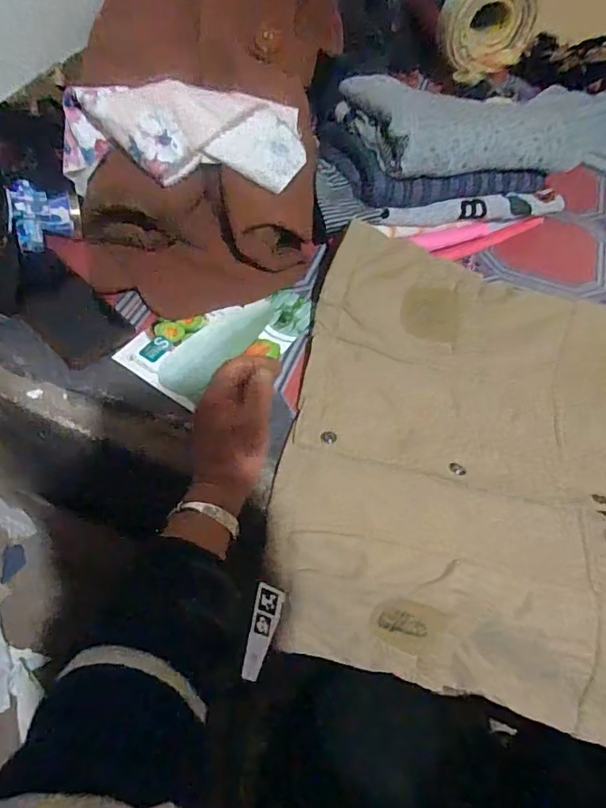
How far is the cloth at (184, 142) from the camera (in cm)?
52.7
